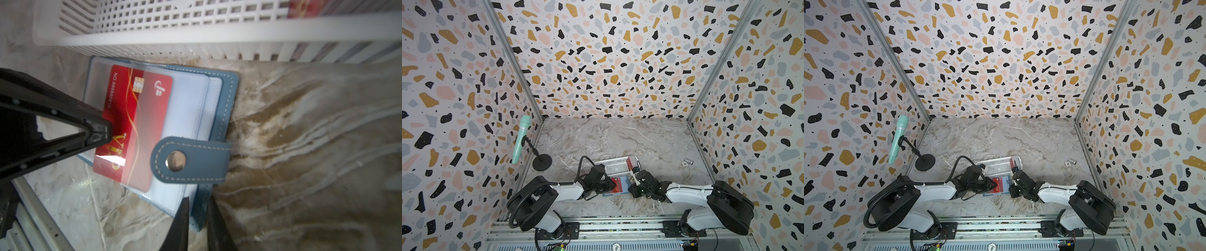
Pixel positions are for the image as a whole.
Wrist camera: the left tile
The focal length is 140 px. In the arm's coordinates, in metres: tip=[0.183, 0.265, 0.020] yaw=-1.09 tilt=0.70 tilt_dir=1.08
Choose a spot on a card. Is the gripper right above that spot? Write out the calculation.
Card: pixel (130, 121)
Going straight down, the gripper lands at: (198, 204)
Gap right in the image ~ -0.055 m
Gap up in the image ~ 0.055 m
Image right, in the arm's axes = (cos(yaw), sin(yaw)) = (cos(-1.09), sin(-1.09)) = (0.462, -0.887)
Image up, in the arm's axes = (-sin(yaw), cos(yaw)) = (0.887, 0.462)
Move = gap right * image right + gap up * image up = -0.055 * (0.462, -0.887) + 0.055 * (0.887, 0.462) = (0.023, 0.074) m
Target = tip + move = (0.183, 0.265) + (0.023, 0.074) = (0.206, 0.339) m
Length of the move = sqrt(0.023**2 + 0.074**2) = 0.077 m
Lined up (within 0.02 m)? 0.077 >= 0.02, so no
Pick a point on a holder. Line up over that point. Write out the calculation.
Holder: pixel (228, 101)
Going straight down, the gripper lands at: (198, 204)
Gap right in the image ~ 0.023 m
Gap up in the image ~ 0.064 m
Image right, in the arm's axes = (cos(yaw), sin(yaw)) = (cos(-1.09), sin(-1.09)) = (0.462, -0.887)
Image up, in the arm's axes = (-sin(yaw), cos(yaw)) = (0.887, 0.462)
Move = gap right * image right + gap up * image up = 0.023 * (0.462, -0.887) + 0.064 * (0.887, 0.462) = (0.067, 0.009) m
Target = tip + move = (0.183, 0.265) + (0.067, 0.009) = (0.250, 0.274) m
Length of the move = sqrt(0.067**2 + 0.009**2) = 0.068 m
Lined up before the move (within 0.02 m)? 0.068 >= 0.02, so no
